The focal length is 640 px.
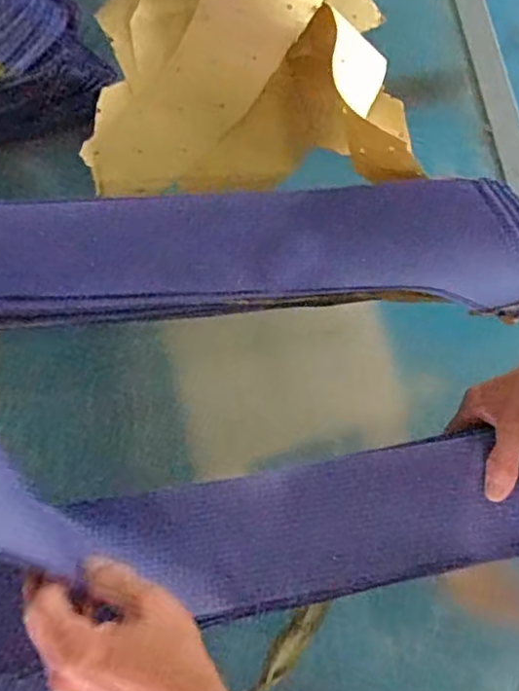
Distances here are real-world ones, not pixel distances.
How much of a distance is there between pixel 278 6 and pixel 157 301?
0.30 metres

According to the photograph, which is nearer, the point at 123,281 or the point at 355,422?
the point at 123,281

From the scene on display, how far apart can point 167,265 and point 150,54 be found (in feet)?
0.77

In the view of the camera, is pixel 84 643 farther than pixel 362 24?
No

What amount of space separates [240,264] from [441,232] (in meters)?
0.19

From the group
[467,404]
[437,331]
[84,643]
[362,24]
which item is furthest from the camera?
[437,331]

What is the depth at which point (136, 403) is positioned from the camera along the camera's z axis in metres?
0.80

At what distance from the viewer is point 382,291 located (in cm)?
56.8

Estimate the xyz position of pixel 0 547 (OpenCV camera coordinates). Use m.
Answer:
(-0.155, 0.122, 0.440)

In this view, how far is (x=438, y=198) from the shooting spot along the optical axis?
566mm

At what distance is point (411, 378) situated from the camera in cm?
81.1

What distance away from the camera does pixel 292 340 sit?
807 mm

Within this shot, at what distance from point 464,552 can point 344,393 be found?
1.102ft

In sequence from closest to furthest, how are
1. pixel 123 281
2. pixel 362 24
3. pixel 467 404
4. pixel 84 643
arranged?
pixel 84 643 < pixel 467 404 < pixel 123 281 < pixel 362 24

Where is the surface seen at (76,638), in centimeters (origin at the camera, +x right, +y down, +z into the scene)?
(-10.6, 17.5, 42.9)

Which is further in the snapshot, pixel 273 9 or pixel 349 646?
pixel 349 646

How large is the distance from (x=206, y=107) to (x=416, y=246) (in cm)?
26.3

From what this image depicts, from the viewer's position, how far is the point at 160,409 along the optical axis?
80.5 cm

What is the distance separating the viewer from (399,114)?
643mm

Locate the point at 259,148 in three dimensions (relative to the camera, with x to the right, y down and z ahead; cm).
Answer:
(0.4, -20.6, 65.3)

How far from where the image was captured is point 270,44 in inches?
23.86

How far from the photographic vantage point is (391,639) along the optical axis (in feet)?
2.59

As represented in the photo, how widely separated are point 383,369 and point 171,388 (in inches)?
10.34
